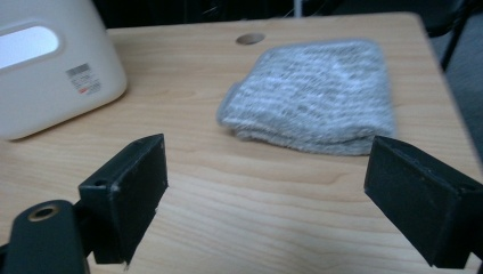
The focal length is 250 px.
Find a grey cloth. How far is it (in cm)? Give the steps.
Location: (313, 97)
Endpoints: (226, 97), (390, 97)
Span in the image = 390 − 226 = 164 px
Physical span ≈ 15.0 cm
Depth = focal length × physical span / span in the image = 250 × 15.0 / 164 = 22.9 cm
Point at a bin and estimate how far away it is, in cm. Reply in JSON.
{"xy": [51, 69], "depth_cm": 27.0}
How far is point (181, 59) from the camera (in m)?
0.403
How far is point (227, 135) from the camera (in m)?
0.248
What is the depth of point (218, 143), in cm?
24.2
